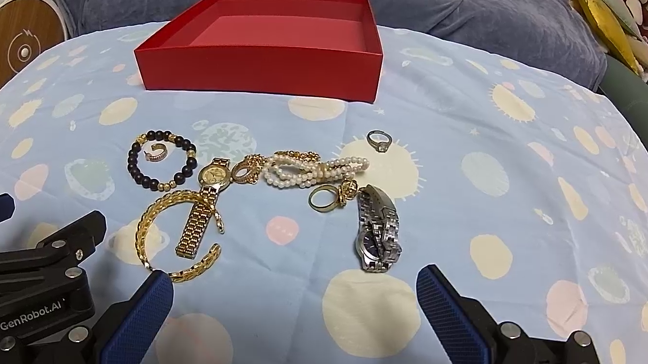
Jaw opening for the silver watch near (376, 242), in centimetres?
Just about 2.4 cm.
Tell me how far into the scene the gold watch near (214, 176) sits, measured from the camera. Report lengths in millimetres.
Roughly 200 mm from the viewpoint.
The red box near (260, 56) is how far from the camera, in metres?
I'd estimate 0.245 m.
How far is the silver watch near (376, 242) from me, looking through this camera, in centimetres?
Approximately 16.1 cm.
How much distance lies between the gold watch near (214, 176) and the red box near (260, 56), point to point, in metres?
About 0.118 m.
